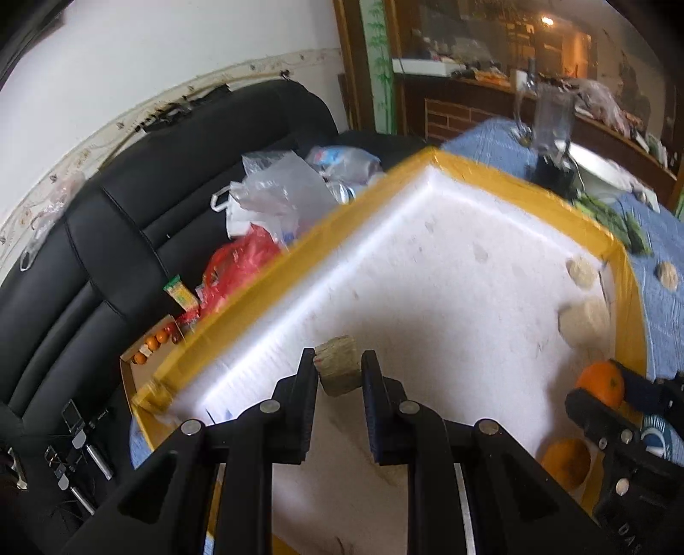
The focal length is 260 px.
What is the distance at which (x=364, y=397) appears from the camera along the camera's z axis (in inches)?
3.76

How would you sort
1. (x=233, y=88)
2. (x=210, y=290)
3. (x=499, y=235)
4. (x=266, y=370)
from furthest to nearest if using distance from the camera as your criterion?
(x=233, y=88), (x=210, y=290), (x=499, y=235), (x=266, y=370)

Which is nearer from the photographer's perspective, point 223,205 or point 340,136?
point 223,205

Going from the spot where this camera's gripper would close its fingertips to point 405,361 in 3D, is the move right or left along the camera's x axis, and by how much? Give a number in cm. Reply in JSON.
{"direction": "right", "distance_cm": 3.8}

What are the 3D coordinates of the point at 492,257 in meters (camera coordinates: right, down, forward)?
(0.125, -0.025, 0.188)

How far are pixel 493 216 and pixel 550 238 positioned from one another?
66mm

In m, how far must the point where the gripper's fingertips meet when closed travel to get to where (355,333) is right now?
0.028

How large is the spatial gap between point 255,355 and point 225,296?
1.115 ft

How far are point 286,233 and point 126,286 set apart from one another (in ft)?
1.554

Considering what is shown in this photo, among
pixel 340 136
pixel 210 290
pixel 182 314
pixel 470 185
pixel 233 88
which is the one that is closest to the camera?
pixel 470 185

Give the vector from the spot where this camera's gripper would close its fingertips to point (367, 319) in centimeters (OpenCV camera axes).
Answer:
(1.8, -1.5, 3.1)

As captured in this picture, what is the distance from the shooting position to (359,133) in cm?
100.9

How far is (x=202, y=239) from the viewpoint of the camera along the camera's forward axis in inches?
25.93

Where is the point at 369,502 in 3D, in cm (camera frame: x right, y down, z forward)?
(1.5, 10.4, 9.7)

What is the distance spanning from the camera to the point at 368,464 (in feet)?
0.360

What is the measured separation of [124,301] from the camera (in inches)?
20.95

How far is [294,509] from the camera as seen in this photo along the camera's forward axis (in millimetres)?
95

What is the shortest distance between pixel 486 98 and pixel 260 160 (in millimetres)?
763

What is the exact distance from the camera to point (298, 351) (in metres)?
0.150

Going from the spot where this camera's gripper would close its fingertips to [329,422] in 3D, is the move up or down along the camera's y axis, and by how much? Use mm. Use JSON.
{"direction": "down", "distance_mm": 35}

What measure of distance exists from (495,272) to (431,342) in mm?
85

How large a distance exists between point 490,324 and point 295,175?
47.5cm

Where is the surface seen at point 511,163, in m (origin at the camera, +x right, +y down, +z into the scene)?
(0.254, -0.185, 0.297)

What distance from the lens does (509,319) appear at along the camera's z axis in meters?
0.153

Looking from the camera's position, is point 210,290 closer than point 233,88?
Yes

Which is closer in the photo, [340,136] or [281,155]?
[281,155]

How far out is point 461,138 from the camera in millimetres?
356
